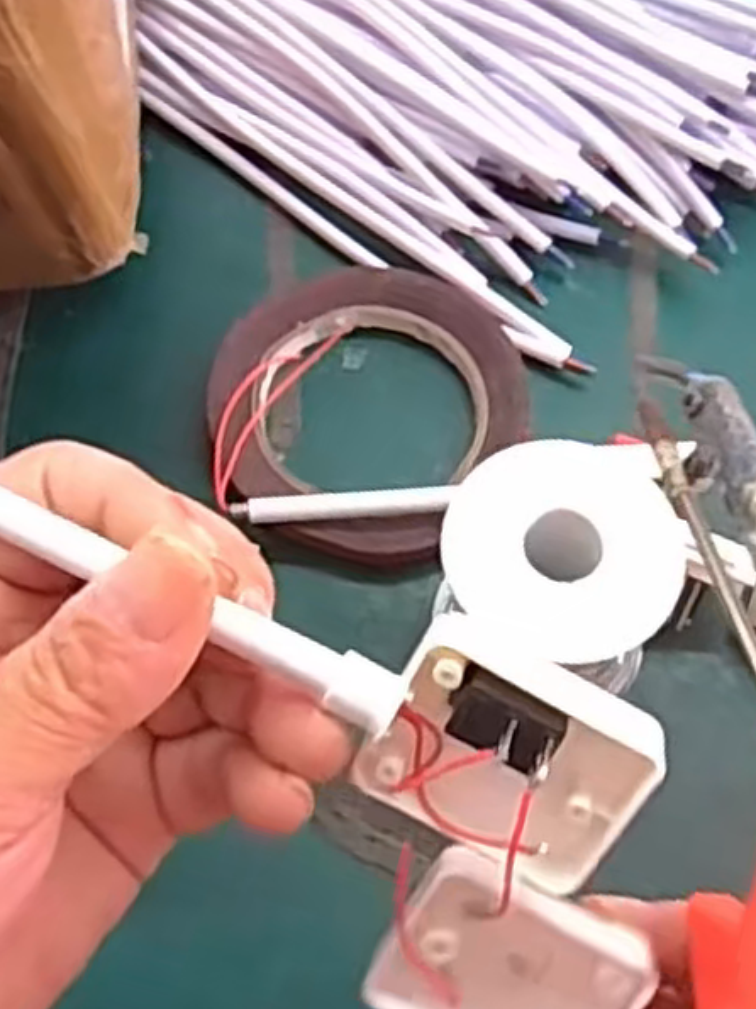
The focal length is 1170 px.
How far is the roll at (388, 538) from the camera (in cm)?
40.9
